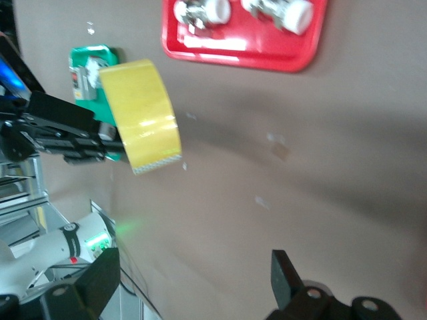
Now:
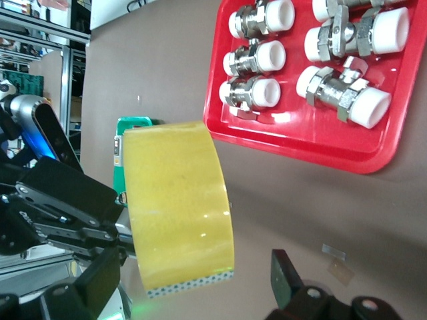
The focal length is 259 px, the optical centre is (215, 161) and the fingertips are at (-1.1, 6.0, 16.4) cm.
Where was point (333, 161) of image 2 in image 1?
[272, 65]
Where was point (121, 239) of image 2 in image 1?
[103, 143]
